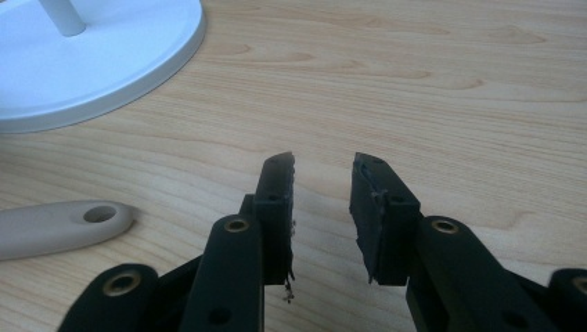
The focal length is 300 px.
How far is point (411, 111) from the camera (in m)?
0.186
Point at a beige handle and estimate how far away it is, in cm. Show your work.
Pixel: (47, 228)
Opposite edges: (61, 202), (68, 250)
Apparent size = √((68 - 61)² + (250 - 202)²) = 49 px
True size ≈ 2.2 cm
Distance = focal length · true size / apparent size = 300 · 2.2 / 49 = 13.5 cm
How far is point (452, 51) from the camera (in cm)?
22.0
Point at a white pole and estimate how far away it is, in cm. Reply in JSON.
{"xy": [74, 26], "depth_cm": 23.7}
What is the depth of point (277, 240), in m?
0.077
